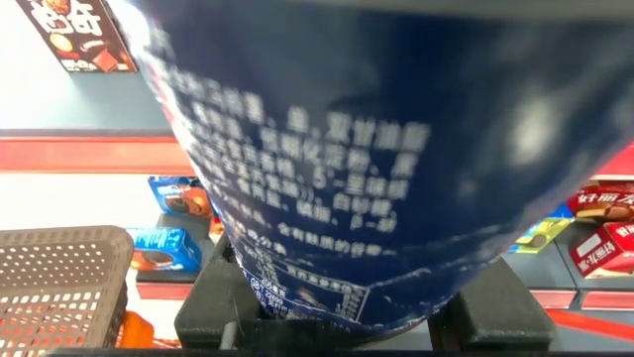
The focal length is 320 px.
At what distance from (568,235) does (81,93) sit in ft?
2.774

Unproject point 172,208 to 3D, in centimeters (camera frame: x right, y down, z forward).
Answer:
(-30.0, 5.7, 69.3)

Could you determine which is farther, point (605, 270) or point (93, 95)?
point (605, 270)

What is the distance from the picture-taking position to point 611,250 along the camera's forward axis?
0.556 m

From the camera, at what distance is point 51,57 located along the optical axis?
382mm

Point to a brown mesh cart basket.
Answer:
(58, 288)

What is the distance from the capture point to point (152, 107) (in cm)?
33.1

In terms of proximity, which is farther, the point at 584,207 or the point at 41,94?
the point at 584,207

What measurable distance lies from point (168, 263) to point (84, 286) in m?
0.286

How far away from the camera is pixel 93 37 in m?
0.335

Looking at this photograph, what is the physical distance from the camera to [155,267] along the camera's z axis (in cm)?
61.4

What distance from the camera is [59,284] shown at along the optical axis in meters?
0.326

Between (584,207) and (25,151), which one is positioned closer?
(25,151)

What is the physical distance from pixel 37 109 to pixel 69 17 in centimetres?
9.7

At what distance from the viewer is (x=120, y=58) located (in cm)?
35.2

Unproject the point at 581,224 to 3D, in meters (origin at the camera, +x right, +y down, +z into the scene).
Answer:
(0.537, 0.086, 0.654)

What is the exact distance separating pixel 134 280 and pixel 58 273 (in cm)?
33.8

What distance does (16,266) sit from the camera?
0.309 m
